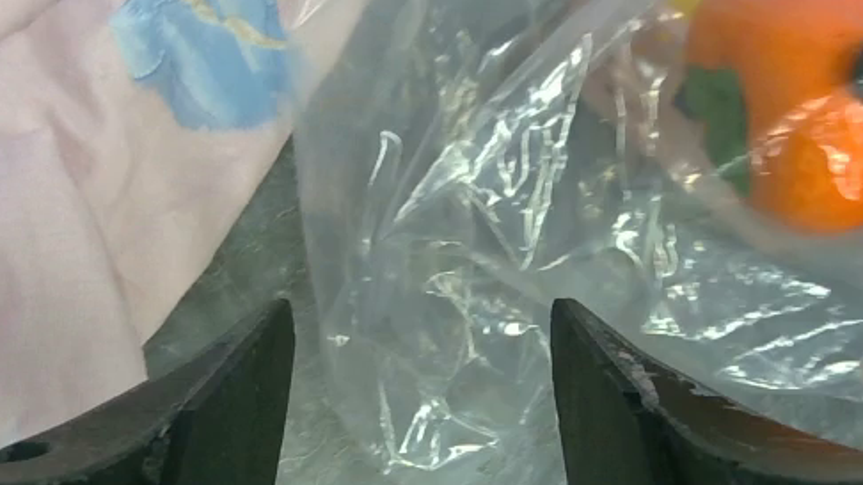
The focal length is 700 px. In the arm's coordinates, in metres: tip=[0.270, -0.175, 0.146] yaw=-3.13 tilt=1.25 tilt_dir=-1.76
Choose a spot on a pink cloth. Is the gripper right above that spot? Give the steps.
Pink cloth: pixel (13, 119)
Where the gripper would land: (244, 373)
Offset right in the picture ≈ -0.086 m
Offset up in the picture ≈ 0.069 m
Picture right, in the arm's axes = (cos(yaw), sin(yaw)) = (cos(-3.13), sin(-3.13)) = (-1.000, -0.012)
Picture up, in the arm's axes = (-sin(yaw), cos(yaw)) = (0.012, -1.000)
Move = offset right * picture right + offset up * picture up = -0.086 * (-1.000, -0.012) + 0.069 * (0.012, -1.000) = (0.087, -0.068) m
Goal = tip + move = (0.270, -0.175) + (0.087, -0.068) = (0.357, -0.243) m
Distance to move = sqrt(0.087^2 + (-0.068)^2) = 0.110 m
Lined up (within 0.02 m)? 0.110 >= 0.02, so no
